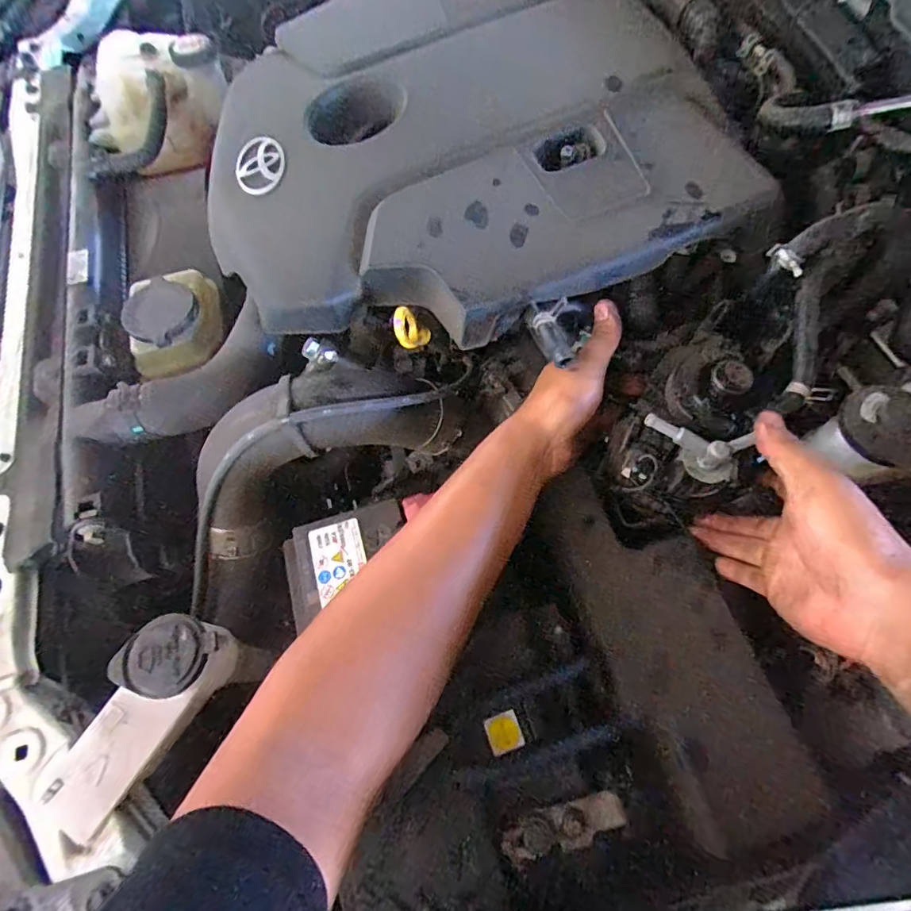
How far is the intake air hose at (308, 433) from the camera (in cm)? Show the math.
Opposite edges: (192, 614), (449, 388)
Real size ≈ 29.7 cm
Apparent size = √((449 − 192)² + (614 − 388)²) = 342 px
Focal length ≈ 490 px
Distance = focal length × real size / apparent size = 490 × 29.7 / 342 = 42.6 cm
